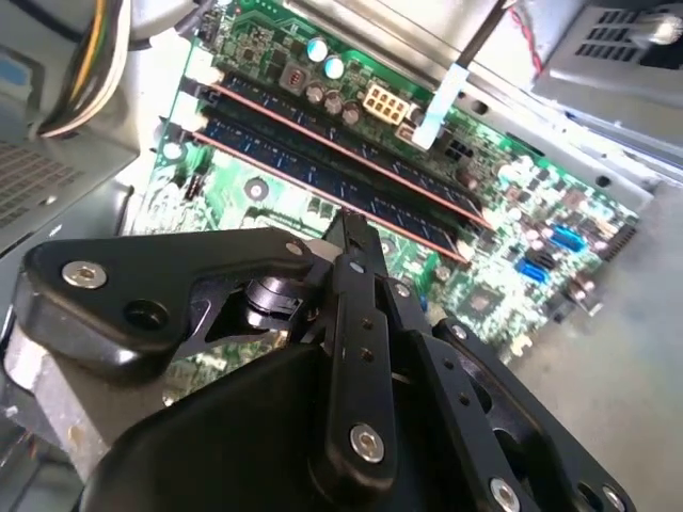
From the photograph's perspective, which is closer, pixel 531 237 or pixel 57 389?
pixel 57 389

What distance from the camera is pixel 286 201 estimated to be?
0.219 meters

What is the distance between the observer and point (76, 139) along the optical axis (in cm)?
19.6

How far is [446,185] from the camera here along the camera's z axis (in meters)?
0.210

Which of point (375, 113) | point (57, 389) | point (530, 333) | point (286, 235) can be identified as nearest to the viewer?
point (57, 389)

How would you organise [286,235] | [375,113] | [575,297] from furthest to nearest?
1. [575,297]
2. [375,113]
3. [286,235]

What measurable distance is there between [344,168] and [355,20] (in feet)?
0.215

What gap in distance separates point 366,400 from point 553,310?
22.0 cm

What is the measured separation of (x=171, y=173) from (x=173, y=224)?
29 mm

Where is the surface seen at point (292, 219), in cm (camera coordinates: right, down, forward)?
(-2.5, -1.9, 22.4)

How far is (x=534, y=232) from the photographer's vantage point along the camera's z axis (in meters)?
0.222

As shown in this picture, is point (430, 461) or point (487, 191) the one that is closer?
point (430, 461)

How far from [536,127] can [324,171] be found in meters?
0.114

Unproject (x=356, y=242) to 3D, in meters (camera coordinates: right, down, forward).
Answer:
(0.005, -0.004, 0.139)

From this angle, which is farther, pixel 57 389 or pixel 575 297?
pixel 575 297

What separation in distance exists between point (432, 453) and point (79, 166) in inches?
7.05

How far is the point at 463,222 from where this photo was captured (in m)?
0.215

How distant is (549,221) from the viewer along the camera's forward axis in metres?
0.229

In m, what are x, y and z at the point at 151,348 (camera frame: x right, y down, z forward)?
(-0.028, 0.014, 0.063)

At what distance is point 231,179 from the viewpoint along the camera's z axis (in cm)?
21.2

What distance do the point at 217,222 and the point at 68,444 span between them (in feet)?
0.557

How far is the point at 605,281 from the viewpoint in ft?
0.788

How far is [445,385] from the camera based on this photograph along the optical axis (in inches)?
3.27
